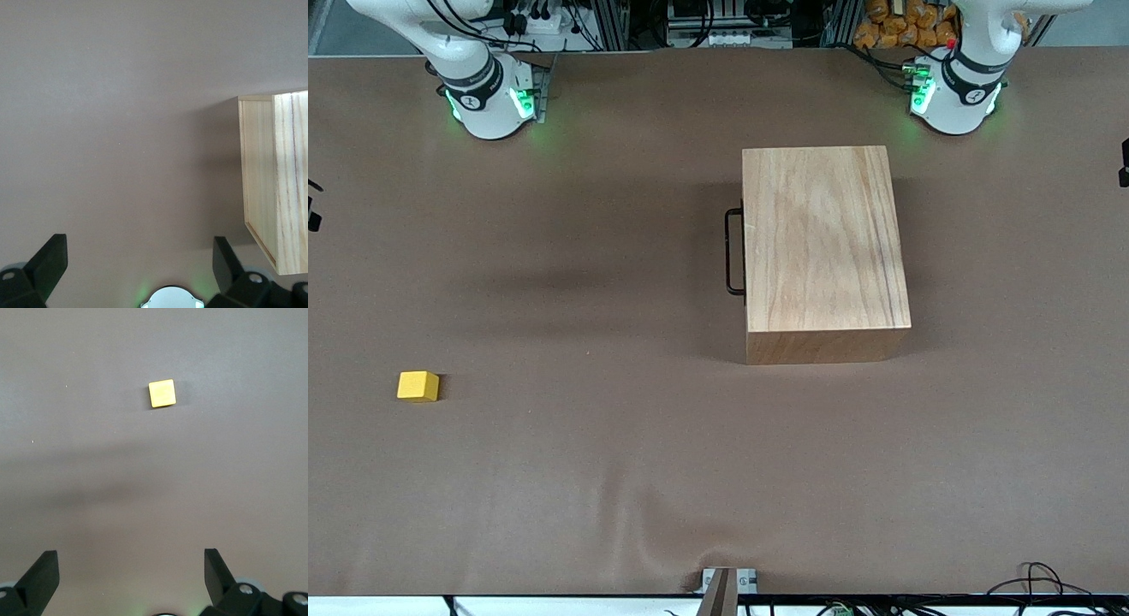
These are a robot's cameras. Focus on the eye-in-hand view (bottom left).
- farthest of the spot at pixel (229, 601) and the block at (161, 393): the block at (161, 393)
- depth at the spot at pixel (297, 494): 606 mm
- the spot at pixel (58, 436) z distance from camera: 580 mm
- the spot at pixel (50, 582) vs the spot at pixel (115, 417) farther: the spot at pixel (115, 417)
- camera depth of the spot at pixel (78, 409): 566 mm
